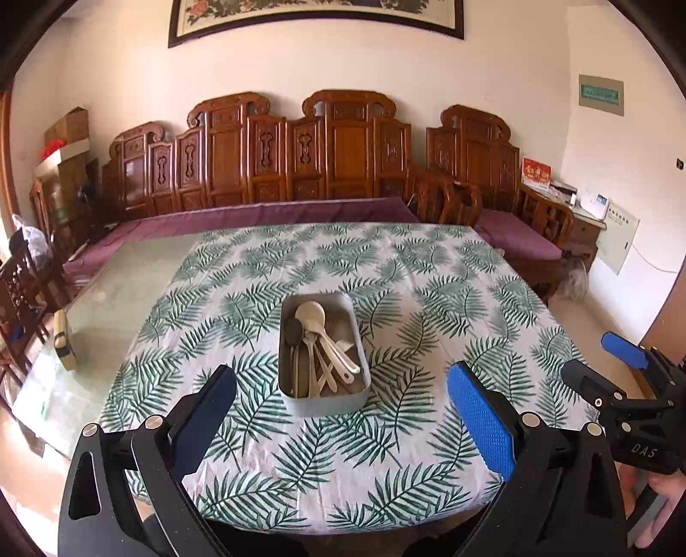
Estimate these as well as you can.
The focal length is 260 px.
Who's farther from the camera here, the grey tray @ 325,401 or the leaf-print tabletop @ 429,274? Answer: The leaf-print tabletop
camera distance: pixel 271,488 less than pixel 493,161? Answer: Yes
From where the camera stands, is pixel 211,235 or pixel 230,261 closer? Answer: Pixel 230,261
